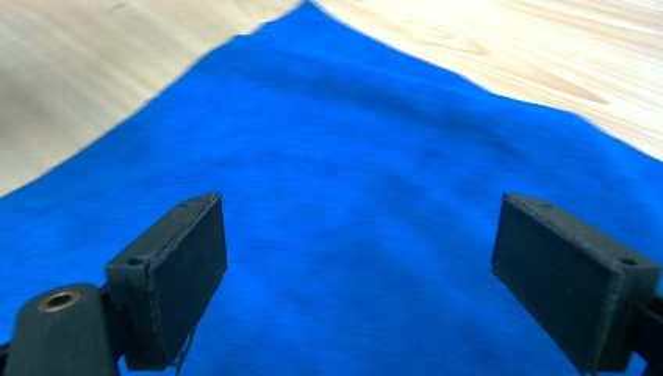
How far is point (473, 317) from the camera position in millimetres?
134

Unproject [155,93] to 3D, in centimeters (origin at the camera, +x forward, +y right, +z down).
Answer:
(20.9, -10.9, -5.8)

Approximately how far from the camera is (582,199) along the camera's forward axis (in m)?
0.16

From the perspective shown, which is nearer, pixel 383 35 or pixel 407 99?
pixel 407 99

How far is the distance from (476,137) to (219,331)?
150 mm

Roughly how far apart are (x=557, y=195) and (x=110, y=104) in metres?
0.25

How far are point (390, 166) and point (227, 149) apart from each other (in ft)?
0.28

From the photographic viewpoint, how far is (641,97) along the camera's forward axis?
19.0 cm

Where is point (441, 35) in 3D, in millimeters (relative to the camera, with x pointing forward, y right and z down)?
(226, 74, -101)

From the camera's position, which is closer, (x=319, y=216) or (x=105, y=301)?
(x=105, y=301)

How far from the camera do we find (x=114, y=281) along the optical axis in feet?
0.20

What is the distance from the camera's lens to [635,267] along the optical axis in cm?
6.0

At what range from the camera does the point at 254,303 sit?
140 millimetres

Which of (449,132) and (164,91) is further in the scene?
(164,91)

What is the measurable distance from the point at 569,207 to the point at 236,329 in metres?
0.16

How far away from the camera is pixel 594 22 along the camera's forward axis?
8.88 inches

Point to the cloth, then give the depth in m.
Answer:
(352,141), 0.180 m

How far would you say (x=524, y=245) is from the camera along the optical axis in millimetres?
84
